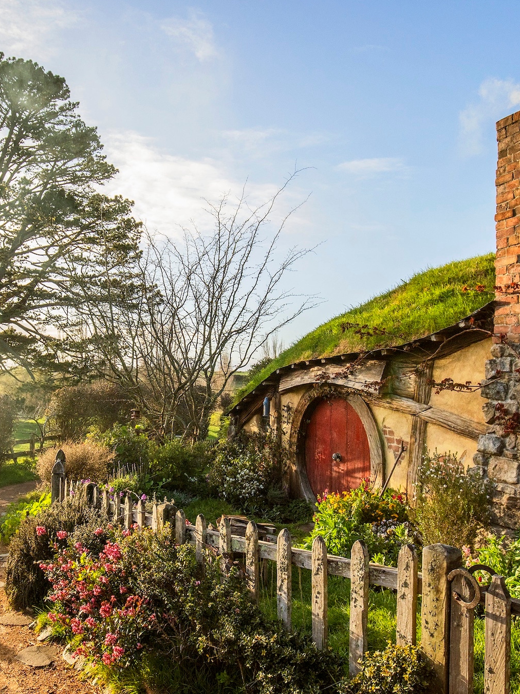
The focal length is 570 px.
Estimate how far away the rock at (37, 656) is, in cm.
513.3
